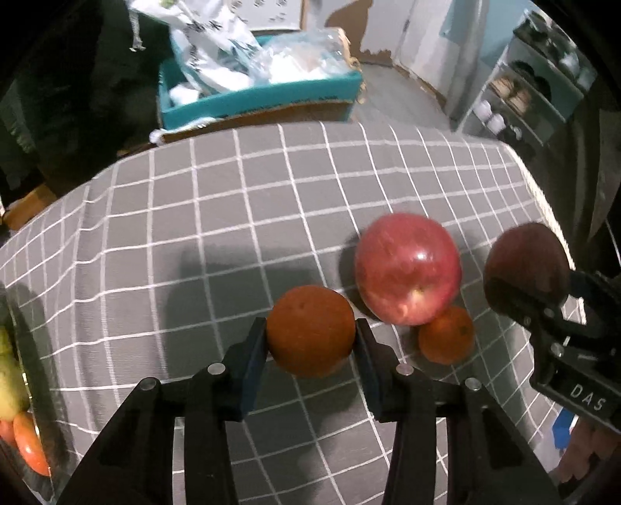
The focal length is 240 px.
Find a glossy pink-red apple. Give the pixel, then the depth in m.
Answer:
(408, 269), 0.119 m

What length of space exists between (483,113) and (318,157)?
1.06 m

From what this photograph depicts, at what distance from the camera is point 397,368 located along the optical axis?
7.2cm

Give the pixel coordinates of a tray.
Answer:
(39, 482)

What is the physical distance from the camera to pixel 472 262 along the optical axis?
0.20 m

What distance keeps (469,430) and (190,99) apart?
0.49m

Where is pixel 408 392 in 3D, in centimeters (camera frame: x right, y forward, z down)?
(3.1, 6.1, 4.0)

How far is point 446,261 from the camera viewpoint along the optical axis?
0.12m

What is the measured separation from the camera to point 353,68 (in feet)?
1.00

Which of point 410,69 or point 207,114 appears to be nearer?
point 207,114

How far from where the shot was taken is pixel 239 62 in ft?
0.95

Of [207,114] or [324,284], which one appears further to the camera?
[207,114]

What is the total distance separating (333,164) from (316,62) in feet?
0.97

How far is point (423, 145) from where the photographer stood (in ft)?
0.74

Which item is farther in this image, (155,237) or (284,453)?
(155,237)

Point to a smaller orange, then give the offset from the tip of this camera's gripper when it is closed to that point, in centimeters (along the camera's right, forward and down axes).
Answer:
(447, 335), offset (9.1, 0.1, 1.3)

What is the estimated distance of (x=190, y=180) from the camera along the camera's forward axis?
0.17 meters

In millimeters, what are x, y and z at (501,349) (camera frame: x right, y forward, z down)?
(189, 165, 85)

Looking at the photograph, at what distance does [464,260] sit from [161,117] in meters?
0.42

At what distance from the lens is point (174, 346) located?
0.422 feet
